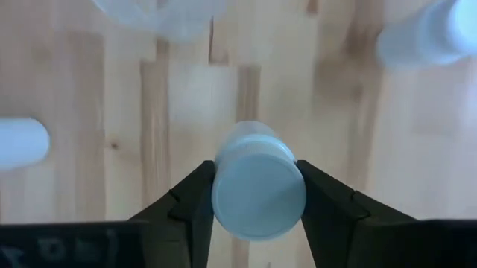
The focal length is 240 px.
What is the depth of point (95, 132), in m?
0.208
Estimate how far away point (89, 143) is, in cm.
20.9
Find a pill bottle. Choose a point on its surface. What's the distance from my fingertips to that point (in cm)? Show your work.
Where the fingertips would meet: at (260, 175), depth ≈ 10.9 cm
Pill bottle: at (259, 189), depth ≈ 8.8 cm
Forward = object depth - fingertip depth = 8.8 - 10.9 = -2.1 cm
Right of the fingertips ≈ -0.2 cm
Down from the fingertips ≈ 0.1 cm
Straight-line distance = √(forward² + right² + down²) = √((-2.1)² + (-0.2)² + 0.1²) = 2.1 cm
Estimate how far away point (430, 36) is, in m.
0.146
